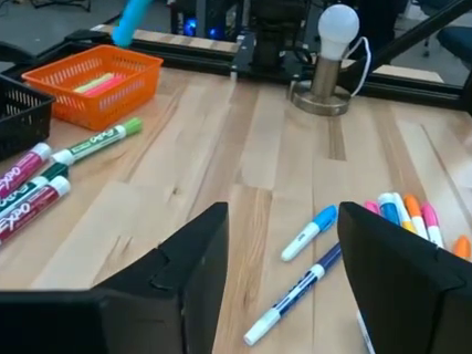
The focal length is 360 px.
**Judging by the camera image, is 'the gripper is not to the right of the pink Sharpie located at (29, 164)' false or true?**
false

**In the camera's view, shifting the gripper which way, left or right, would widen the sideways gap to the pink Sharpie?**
right

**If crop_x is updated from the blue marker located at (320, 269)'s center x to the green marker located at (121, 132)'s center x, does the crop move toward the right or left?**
left

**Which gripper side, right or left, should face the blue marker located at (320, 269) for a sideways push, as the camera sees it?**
right

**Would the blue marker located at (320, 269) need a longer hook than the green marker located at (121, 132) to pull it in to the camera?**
no

